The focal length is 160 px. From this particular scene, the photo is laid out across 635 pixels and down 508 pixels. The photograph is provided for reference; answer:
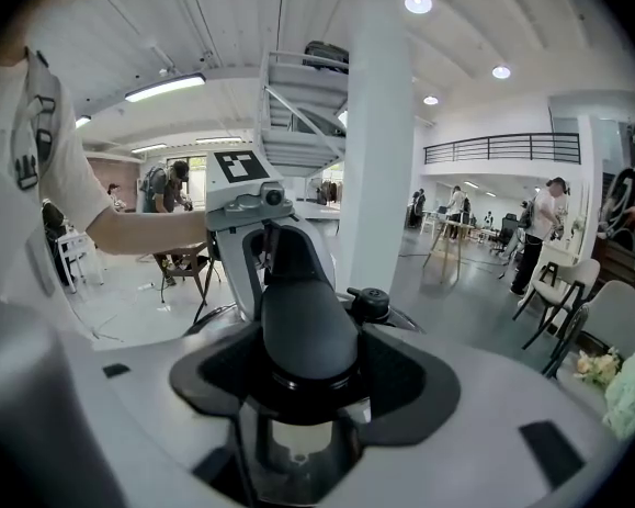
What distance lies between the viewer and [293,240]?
179mm

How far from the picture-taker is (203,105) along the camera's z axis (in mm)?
2150

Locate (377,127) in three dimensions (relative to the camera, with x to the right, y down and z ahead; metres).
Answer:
(0.249, -0.507, 0.547)

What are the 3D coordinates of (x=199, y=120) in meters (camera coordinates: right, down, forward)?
(-2.752, -3.093, 2.640)

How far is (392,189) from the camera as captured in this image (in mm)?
649

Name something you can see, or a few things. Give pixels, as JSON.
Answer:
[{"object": "valve knob", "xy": [372, 300]}]

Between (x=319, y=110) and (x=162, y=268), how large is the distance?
6.872 ft

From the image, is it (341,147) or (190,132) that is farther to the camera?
(190,132)

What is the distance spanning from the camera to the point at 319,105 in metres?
1.036

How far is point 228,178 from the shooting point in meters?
0.147

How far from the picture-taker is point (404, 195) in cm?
67.1

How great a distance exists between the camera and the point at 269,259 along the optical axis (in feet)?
0.648

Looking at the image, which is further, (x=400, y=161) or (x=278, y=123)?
(x=278, y=123)

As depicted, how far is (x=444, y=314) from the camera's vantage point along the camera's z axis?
1362 millimetres

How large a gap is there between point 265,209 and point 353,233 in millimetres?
580

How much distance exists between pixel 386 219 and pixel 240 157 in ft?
2.157

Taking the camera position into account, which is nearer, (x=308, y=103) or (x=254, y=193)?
(x=254, y=193)

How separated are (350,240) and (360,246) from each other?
5.5cm
